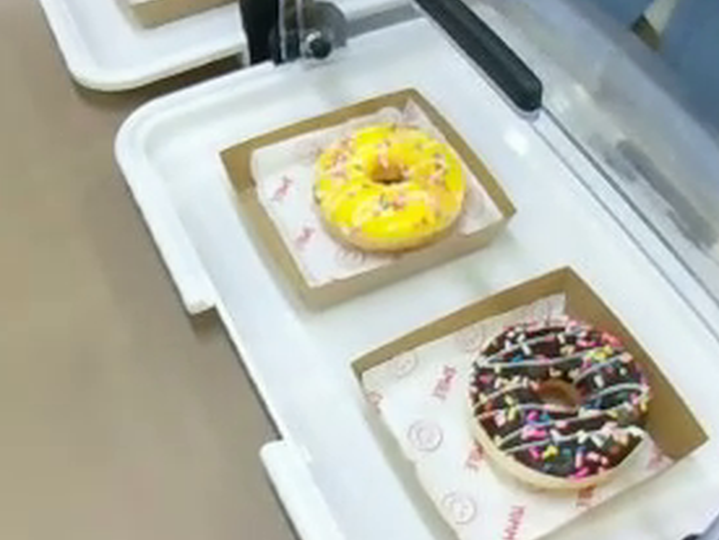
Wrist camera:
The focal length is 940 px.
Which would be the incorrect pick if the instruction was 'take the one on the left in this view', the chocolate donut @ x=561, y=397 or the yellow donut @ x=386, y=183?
the chocolate donut

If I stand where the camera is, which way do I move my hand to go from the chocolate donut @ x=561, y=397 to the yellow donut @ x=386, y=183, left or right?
left

